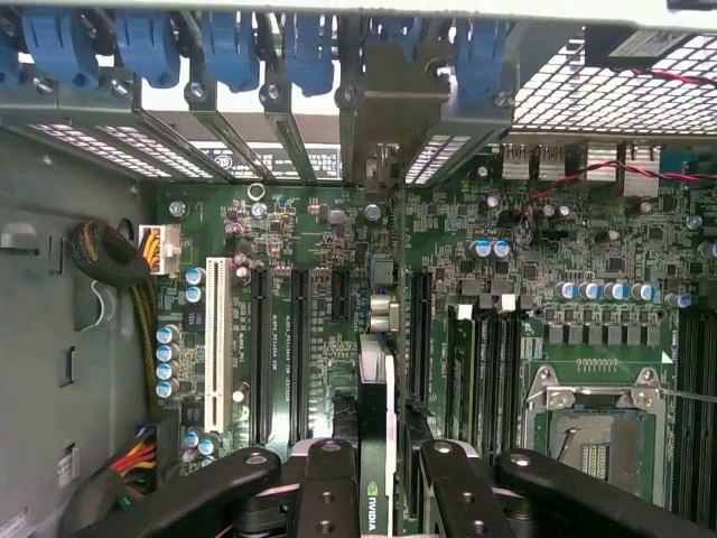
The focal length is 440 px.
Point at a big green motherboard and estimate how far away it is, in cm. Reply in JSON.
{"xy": [546, 331], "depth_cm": 23.0}
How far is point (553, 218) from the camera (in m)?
0.227
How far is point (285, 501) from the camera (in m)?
0.093
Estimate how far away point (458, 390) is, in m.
0.230
